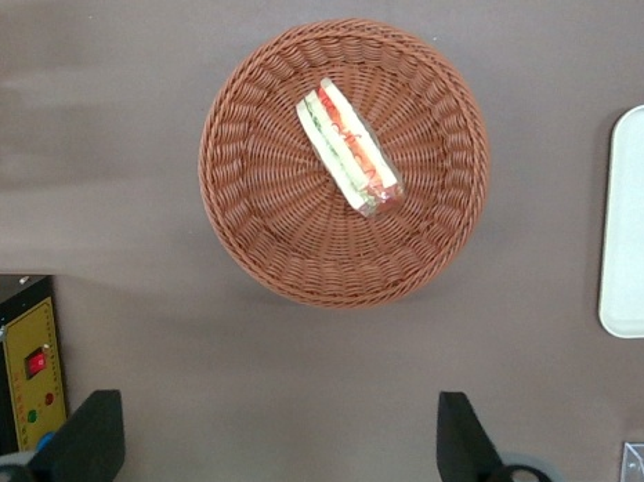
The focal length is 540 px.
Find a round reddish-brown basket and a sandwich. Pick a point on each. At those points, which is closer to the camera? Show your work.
Round reddish-brown basket: pixel (241, 214), depth ≈ 58.5 cm
Sandwich: pixel (351, 149), depth ≈ 49.0 cm
Depths: 49.0 < 58.5
Closer: sandwich
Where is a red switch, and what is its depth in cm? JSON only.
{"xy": [39, 361], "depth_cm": 60.2}
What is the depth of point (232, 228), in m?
0.57
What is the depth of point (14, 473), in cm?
10.6
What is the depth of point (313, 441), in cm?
67.5
